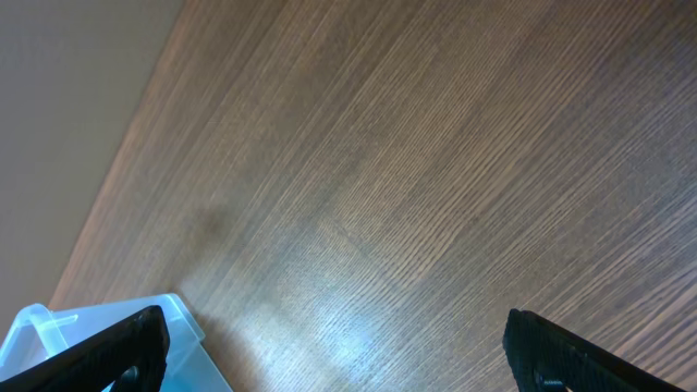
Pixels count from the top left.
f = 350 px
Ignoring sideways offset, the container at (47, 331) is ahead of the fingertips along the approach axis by 13.7 cm.
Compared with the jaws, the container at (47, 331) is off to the left.
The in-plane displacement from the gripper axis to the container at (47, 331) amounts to 24.1 cm left and 14.7 cm down.
